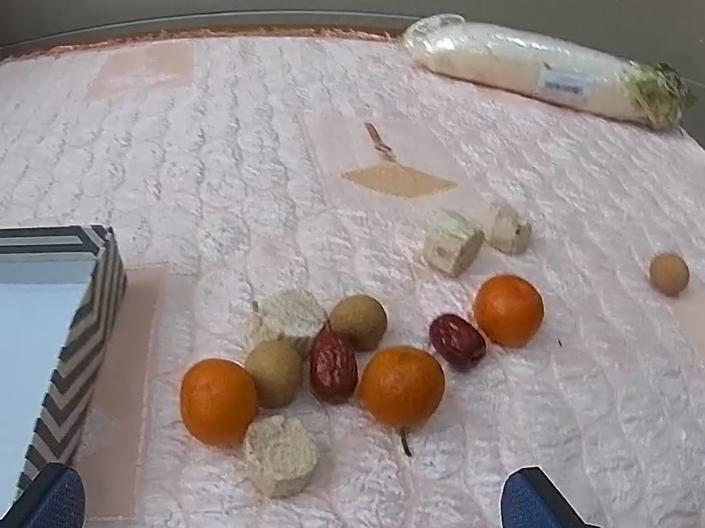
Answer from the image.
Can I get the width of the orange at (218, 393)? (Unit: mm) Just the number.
28
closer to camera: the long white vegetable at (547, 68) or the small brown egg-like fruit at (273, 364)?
small brown egg-like fruit
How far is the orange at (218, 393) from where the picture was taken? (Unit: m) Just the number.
0.174
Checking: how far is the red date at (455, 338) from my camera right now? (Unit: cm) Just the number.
21.2
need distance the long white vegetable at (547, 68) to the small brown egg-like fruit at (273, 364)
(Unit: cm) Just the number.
42.4
